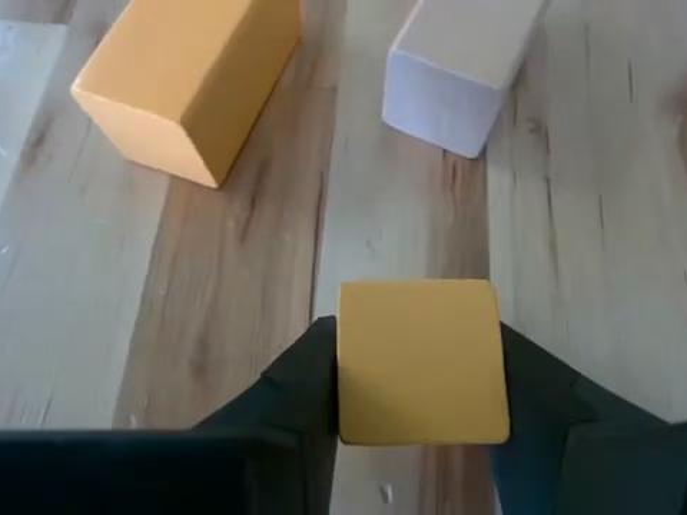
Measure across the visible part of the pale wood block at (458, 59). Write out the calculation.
Actual size: about 2.9 cm
Edge pixels: (399, 34), (512, 82)
Apparent size = sqrt((512 - 399)^2 + (82 - 34)^2) = 123 px
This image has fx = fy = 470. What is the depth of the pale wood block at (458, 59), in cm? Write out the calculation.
Depth = focal length * actual size / apparent size = 470 * 2.9 / 123 = 11.1 cm
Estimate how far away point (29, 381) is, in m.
0.110
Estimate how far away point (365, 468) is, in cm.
10.5
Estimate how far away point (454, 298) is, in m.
0.087
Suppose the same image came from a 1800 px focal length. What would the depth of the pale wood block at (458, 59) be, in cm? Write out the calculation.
Depth = focal length * actual size / apparent size = 1800 * 2.9 / 123 = 42.4 cm
